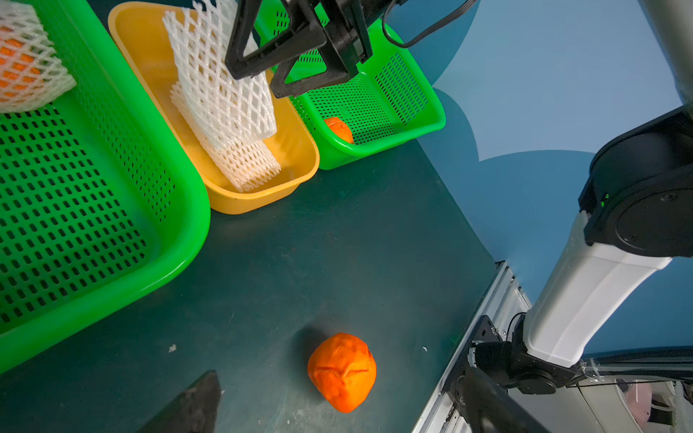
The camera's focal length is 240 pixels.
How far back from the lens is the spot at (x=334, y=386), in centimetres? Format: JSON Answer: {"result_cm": 25.0}
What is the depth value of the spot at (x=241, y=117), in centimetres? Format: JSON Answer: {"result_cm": 24.9}
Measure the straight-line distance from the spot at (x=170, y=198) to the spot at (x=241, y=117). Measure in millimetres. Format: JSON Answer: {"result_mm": 102}
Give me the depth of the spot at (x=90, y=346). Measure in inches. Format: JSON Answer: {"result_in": 8.0}
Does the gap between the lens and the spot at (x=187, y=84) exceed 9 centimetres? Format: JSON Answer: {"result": true}
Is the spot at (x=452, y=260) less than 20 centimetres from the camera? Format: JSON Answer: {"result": false}
